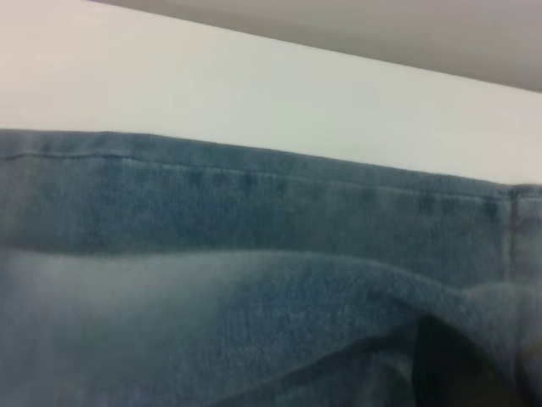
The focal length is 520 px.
is the spot at pixel (352, 97) more distant from the lens than the spot at pixel (482, 390) -> yep
What's the depth to the hemmed leg at (254, 220) (m)? Number only. -> 0.317
What's the depth to the spot at pixel (443, 138) (m)? Number only. -> 0.315
Need depth of the spot at pixel (25, 35) from the camera. (Unit: m) Number only. -> 0.401
